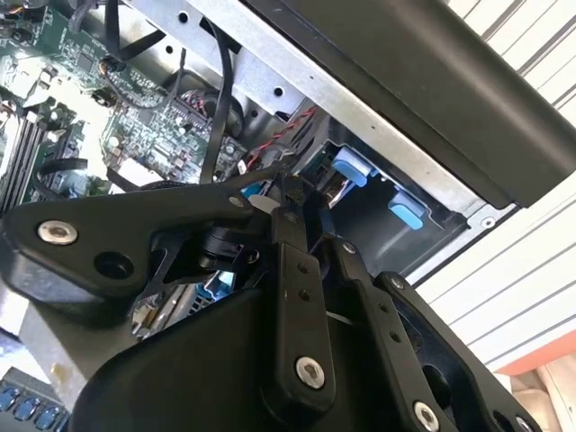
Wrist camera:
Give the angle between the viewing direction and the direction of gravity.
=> 29°
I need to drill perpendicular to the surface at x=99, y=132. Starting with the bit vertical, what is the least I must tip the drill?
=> 3°
